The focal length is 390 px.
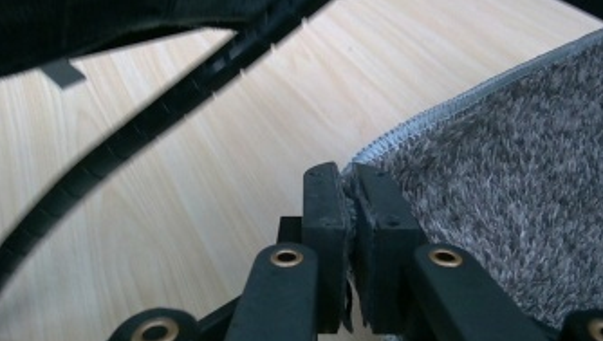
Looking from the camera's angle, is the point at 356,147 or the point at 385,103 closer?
the point at 356,147

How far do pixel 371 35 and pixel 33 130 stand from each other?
11.86 inches

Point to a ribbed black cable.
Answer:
[152, 119]

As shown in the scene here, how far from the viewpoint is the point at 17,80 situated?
1.064ft

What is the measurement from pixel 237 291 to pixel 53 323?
9.0 cm

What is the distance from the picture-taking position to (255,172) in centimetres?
26.4

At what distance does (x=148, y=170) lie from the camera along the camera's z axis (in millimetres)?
262

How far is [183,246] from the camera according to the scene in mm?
225

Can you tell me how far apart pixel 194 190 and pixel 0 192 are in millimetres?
121

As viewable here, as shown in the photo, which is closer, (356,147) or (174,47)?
(356,147)

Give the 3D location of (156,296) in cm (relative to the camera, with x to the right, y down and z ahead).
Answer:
(-7.5, 6.6, 20.5)

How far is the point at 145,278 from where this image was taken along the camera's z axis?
0.693 ft

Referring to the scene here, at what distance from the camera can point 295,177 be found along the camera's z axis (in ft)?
0.86

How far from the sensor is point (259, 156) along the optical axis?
0.27 m

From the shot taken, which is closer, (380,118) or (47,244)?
(47,244)

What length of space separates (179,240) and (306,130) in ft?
0.40

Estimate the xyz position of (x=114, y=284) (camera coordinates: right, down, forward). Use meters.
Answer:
(-0.099, 0.060, 0.209)

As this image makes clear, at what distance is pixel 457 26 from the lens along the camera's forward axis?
0.41 metres
